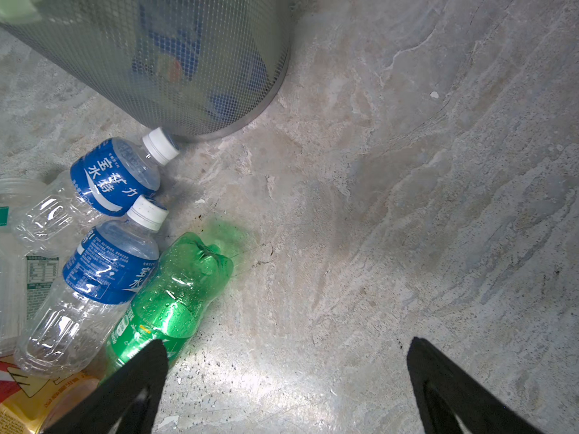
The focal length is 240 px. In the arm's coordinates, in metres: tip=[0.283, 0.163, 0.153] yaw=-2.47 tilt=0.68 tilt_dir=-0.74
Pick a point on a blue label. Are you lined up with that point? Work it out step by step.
Blue label: pixel (104, 273)
Where the gripper would land if it went straight down: (302, 301)
Gap right in the image ≈ -0.164 m
Gap up in the image ≈ 0.025 m
Image right, in the arm's axes = (cos(yaw), sin(yaw)) = (cos(-2.47), sin(-2.47)) = (-0.783, -0.622)
Image up, in the arm's axes = (-sin(yaw), cos(yaw)) = (0.622, -0.783)
Move = gap right * image right + gap up * image up = -0.164 * (-0.783, -0.622) + 0.025 * (0.622, -0.783) = (0.144, 0.082) m
Goal = tip + move = (0.283, 0.163) + (0.144, 0.082) = (0.427, 0.245) m
Length of the move = sqrt(0.144^2 + 0.082^2) = 0.166 m
Lined up (within 0.02 m)? 0.166 >= 0.02, so no
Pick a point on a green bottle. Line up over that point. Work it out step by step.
Green bottle: pixel (164, 314)
Where the gripper would land if it went straight down: (302, 301)
Gap right in the image ≈ -0.108 m
Gap up in the image ≈ -0.005 m
Image right, in the arm's axes = (cos(yaw), sin(yaw)) = (cos(-2.47), sin(-2.47)) = (-0.783, -0.622)
Image up, in the arm's axes = (-sin(yaw), cos(yaw)) = (0.622, -0.783)
Move = gap right * image right + gap up * image up = -0.108 * (-0.783, -0.622) + (-0.005) * (0.622, -0.783) = (0.081, 0.071) m
Goal = tip + move = (0.283, 0.163) + (0.081, 0.071) = (0.364, 0.234) m
Length of the move = sqrt(0.081^2 + 0.071^2) = 0.108 m
Lined up before the move (within 0.02 m)? 0.108 >= 0.02, so no
